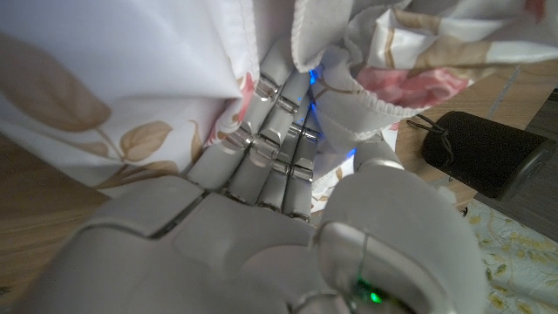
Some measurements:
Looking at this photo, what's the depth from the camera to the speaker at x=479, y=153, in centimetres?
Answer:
24.3 centimetres.
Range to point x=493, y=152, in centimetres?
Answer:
23.6 centimetres.
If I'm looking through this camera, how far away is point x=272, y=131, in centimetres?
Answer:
10.1 centimetres.
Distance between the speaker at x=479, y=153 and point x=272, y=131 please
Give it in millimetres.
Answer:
291 millimetres.
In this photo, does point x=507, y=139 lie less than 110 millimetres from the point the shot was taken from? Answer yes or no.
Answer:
No.
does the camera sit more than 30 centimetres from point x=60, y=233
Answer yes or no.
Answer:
No.
